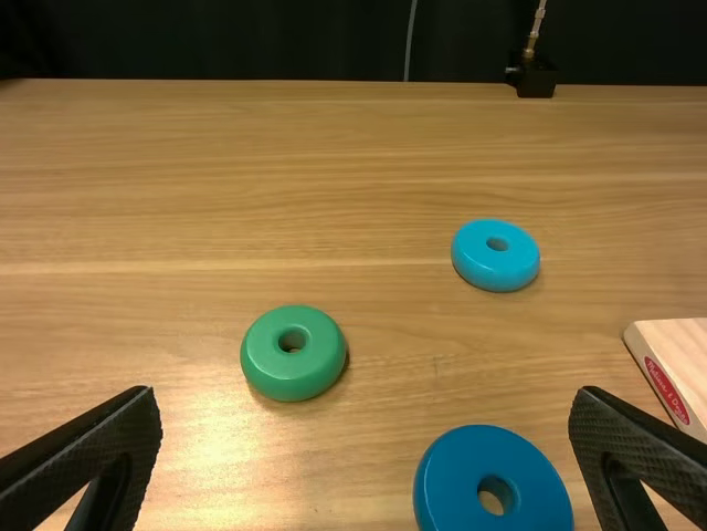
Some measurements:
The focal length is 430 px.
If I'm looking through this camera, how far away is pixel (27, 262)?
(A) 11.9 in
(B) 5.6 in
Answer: (A) 11.9 in
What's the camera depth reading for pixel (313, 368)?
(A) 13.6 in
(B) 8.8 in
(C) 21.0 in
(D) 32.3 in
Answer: (B) 8.8 in
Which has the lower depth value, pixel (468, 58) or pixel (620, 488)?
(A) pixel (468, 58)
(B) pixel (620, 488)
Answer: (B) pixel (620, 488)
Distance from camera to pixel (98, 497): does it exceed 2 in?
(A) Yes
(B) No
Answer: (A) Yes
